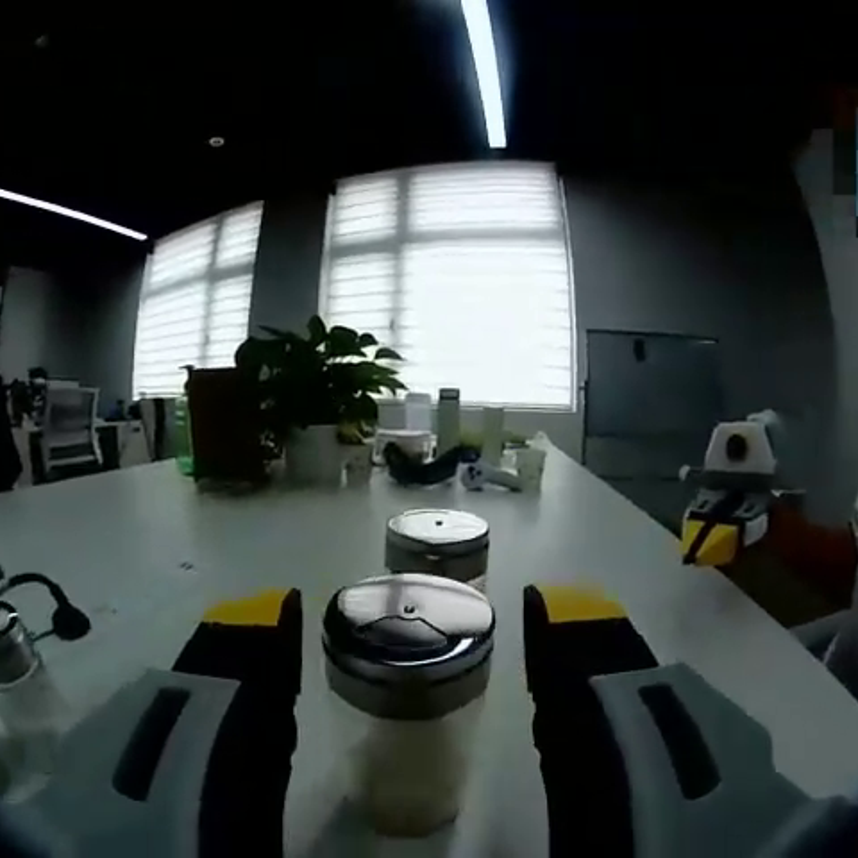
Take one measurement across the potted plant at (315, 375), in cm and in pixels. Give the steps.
Physical size ≈ 30.2 cm
Edge pixels: (268, 438), (351, 329)
Size in pixels = √((351 - 268)² + (438 - 329)²) = 137 px
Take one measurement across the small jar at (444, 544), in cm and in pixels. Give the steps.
Physical size ≈ 5.0 cm
Edge pixels: (387, 532), (487, 554)
Size in pixels = √((487 - 387)² + (554 - 532)²) = 102 px
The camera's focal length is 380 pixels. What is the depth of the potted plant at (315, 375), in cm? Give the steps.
Depth = focal length · physical size / size in pixels = 380 · 30.2 / 137 = 83.8 cm
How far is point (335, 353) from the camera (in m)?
0.812
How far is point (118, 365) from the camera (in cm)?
315.5
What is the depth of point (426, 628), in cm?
9.7
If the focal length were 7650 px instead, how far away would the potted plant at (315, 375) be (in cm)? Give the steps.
Depth = focal length · physical size / size in pixels = 7650 · 30.2 / 137 = 1686.4 cm
